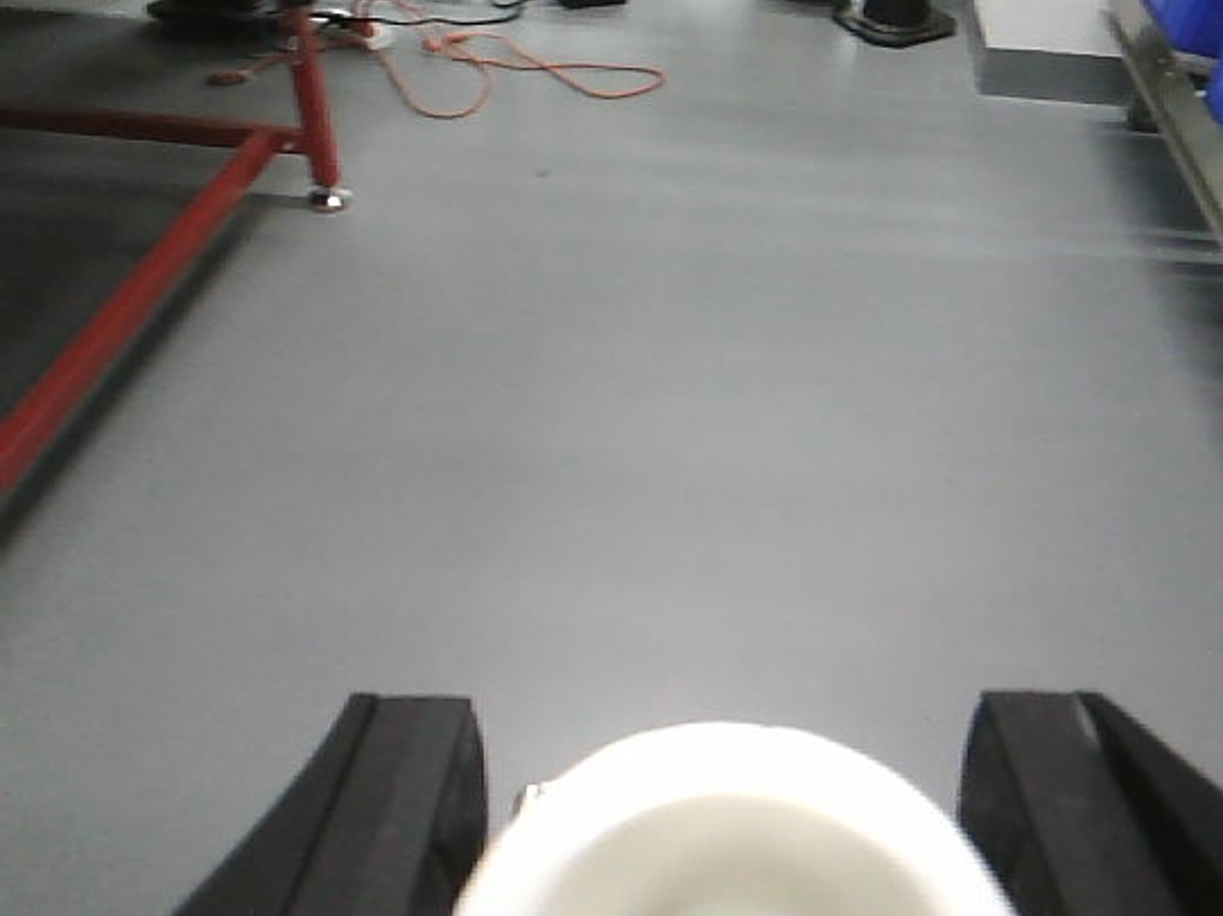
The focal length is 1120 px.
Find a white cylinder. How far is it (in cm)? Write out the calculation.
Position in the image: (715, 847)
Opposite edges: (466, 886), (998, 886)
Apparent size = 998 − 466 = 532 px
True size ≈ 4.8 cm
Distance = focal length × true size / apparent size = 1120 × 4.8 / 532 = 10.1 cm
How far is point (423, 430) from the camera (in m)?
1.73
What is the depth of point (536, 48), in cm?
274.7
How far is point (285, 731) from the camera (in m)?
1.33
